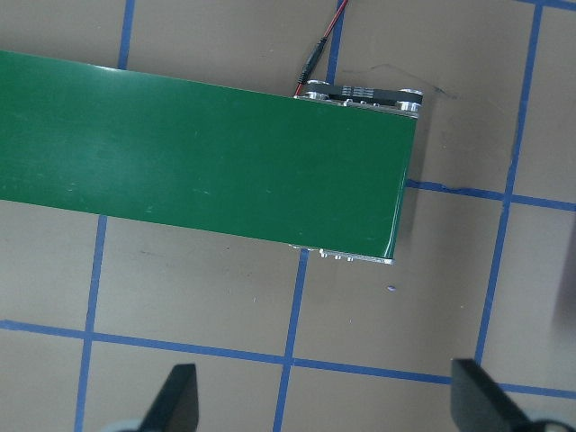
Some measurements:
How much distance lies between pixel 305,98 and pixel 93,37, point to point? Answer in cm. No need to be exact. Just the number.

26

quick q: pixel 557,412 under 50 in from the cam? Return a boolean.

True

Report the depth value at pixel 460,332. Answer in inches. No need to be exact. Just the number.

21

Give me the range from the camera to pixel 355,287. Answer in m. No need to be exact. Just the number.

0.51

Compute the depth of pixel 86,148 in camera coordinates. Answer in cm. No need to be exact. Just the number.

42

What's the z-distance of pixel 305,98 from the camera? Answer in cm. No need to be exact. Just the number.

43

